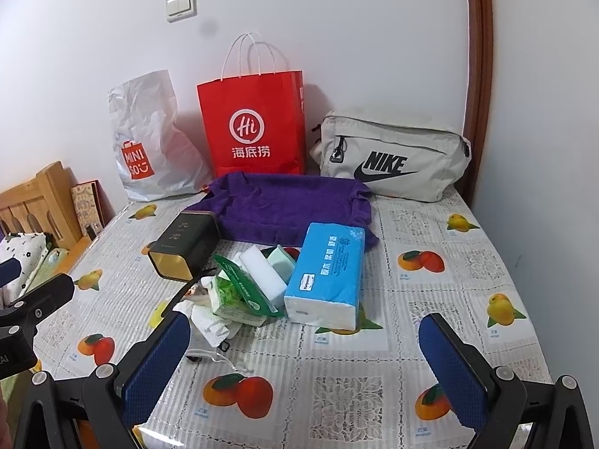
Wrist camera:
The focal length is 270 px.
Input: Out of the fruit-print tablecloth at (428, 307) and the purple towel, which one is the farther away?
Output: the purple towel
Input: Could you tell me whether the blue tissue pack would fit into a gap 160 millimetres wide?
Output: yes
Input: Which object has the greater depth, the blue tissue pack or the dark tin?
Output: the dark tin
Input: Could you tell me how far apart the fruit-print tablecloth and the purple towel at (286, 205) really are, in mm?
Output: 359 millimetres
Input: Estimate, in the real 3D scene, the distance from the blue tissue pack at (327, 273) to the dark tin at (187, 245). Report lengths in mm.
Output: 223 millimetres
